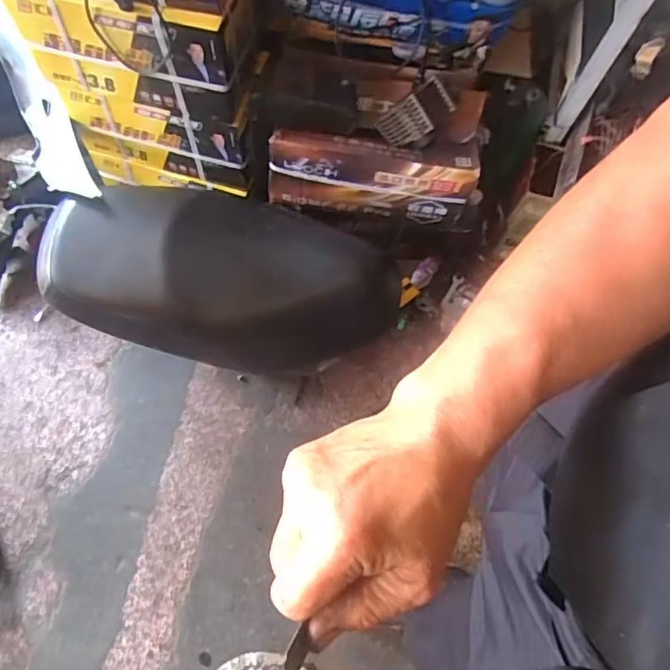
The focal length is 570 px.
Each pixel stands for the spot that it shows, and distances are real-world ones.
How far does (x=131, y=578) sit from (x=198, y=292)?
61.2 cm

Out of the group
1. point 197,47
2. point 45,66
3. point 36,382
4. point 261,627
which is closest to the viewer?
point 197,47

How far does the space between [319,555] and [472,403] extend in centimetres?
10.3

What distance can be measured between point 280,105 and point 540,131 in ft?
1.78

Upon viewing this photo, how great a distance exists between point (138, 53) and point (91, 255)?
0.35 meters

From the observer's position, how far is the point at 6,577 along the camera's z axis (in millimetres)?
1092

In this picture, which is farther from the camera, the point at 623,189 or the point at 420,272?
the point at 420,272

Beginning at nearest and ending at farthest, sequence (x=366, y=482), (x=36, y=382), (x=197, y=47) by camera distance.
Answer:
(x=366, y=482), (x=197, y=47), (x=36, y=382)

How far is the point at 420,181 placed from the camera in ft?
3.55

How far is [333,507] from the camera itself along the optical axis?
9.68 inches

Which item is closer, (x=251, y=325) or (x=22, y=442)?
(x=251, y=325)

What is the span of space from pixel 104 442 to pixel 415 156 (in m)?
0.88

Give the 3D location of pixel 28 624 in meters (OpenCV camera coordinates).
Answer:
(-0.626, 0.590, 1.069)

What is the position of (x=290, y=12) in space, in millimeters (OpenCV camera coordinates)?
(-84, -556, 992)

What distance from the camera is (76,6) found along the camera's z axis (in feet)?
2.88

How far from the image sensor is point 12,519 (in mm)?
1130

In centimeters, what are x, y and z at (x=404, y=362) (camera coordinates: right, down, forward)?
(15.1, 6.6, 134.6)

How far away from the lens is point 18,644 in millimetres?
1052

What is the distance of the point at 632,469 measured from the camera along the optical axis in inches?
11.94

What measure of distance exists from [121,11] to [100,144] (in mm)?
377

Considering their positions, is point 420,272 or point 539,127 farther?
point 420,272

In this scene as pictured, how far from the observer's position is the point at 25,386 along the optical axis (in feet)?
4.08

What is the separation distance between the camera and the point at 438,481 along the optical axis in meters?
0.26
